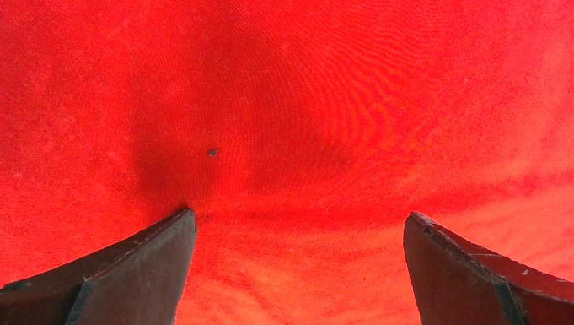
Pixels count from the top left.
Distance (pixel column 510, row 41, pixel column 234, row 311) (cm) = 18.6
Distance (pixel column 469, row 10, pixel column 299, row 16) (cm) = 7.7
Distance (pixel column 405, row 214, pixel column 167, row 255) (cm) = 12.5
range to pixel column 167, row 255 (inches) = 4.8
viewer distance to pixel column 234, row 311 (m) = 0.183
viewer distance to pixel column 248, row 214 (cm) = 16.3
